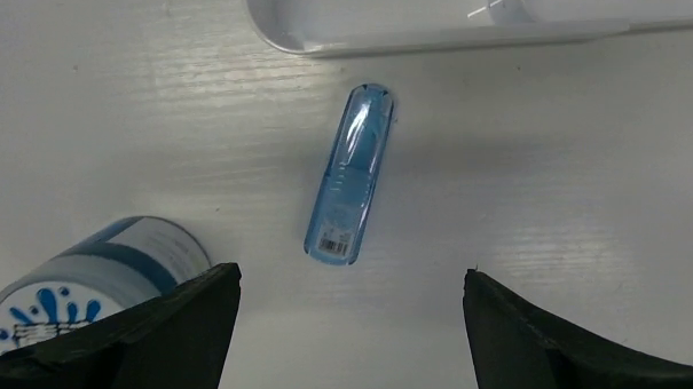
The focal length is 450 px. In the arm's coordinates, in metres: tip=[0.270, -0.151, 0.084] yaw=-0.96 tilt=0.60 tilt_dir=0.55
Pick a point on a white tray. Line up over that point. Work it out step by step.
White tray: pixel (316, 0)
Going straight down, the gripper lands at: (349, 225)
Error right in the picture ≈ -0.013 m
Error up in the picture ≈ 0.097 m
Picture right, in the arm's axes = (cos(yaw), sin(yaw)) = (cos(-0.96), sin(-0.96)) = (0.574, -0.819)
Picture up, in the arm's axes = (-sin(yaw), cos(yaw)) = (0.819, 0.574)
Move = error right · picture right + error up · picture up = -0.013 · (0.574, -0.819) + 0.097 · (0.819, 0.574) = (0.072, 0.066) m
Target = tip + move = (0.270, -0.151) + (0.072, 0.066) = (0.342, -0.085) m
Distance to move = √(0.072² + 0.066²) = 0.098 m
Lined up to begin with (within 0.02 m)? 0.098 ≥ 0.02, so no
